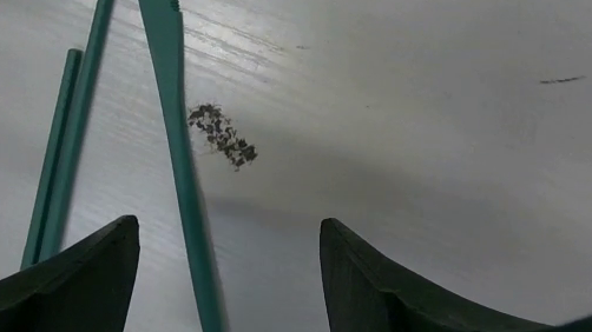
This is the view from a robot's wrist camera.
The slim teal utensil seen at (73, 71) is at a depth of 6.9 in.
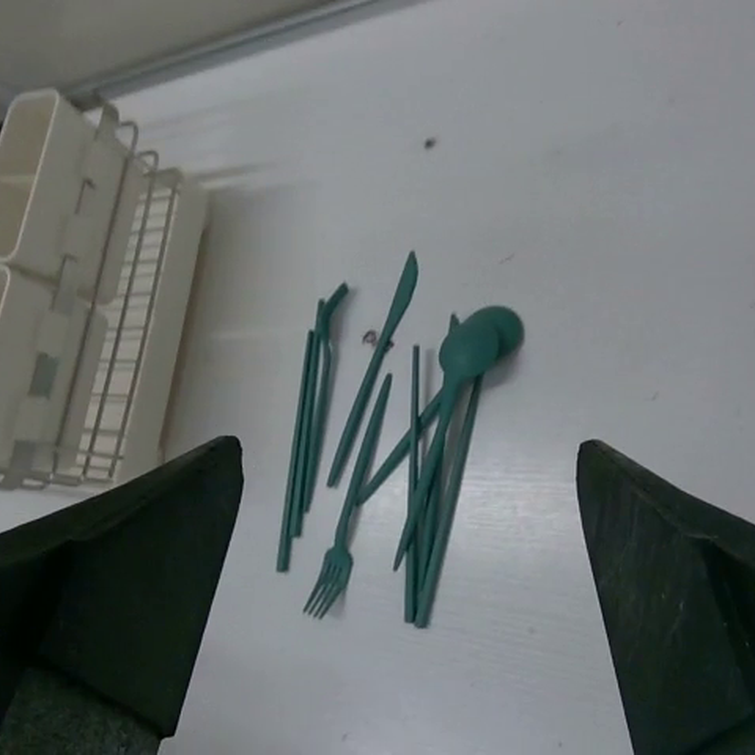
The spoon seen at (471, 349) is at a depth of 16.0 in.
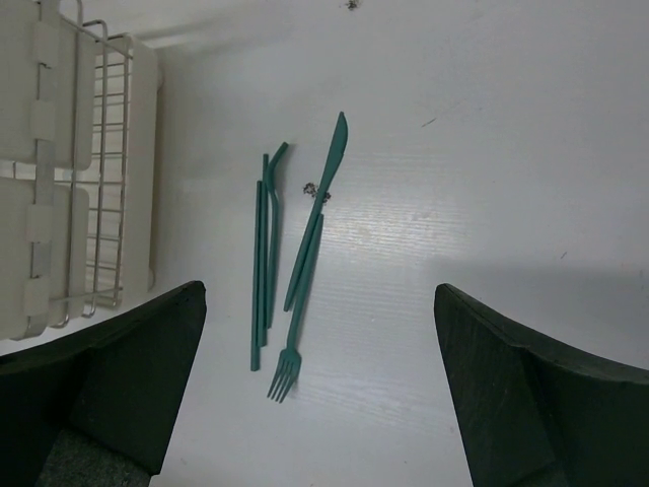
The fork seen at (289, 362) is at a depth of 14.9 in.
